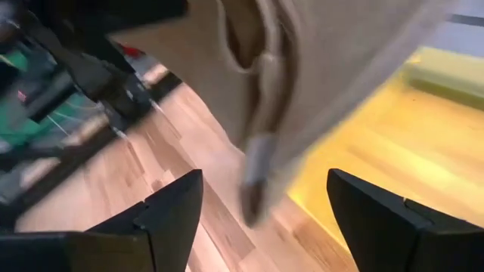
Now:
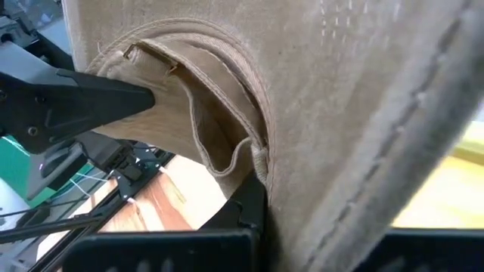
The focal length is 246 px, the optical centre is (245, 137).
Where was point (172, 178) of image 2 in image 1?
[166, 116]
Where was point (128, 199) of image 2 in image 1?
[118, 132]
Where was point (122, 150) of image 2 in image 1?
[113, 81]
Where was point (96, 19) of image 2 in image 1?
out of view
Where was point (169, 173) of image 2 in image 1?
[163, 110]
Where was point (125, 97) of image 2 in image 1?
out of view
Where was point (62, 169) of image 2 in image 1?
[46, 100]
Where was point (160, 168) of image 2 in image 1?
[154, 104]
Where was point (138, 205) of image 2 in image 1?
[130, 139]
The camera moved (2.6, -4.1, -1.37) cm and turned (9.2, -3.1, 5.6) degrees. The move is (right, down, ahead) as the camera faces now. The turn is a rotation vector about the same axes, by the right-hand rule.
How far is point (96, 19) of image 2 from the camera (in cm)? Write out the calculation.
Match in image 1: out of view, so can't triangulate
Depth: about 11.8 cm
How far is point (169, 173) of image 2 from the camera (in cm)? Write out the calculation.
Match in image 1: (163, 110)
Lens distortion: small
Without the rotation = (163, 110) rotated by (-9.2, 3.1, -5.6) degrees = (177, 157)
Disparity in y = 157 - 173 = -16 px
Pixels from centre = 157 - 137 = 20 px
Depth = (focal length * move down - pixels from centre * move ahead) / disparity = (246 * (-4.1) - 20 * (-1.37)) / (-16) = (-1008.6 - (-27.4)) / (-16) = -981.2 / (-16) = 61.3 cm
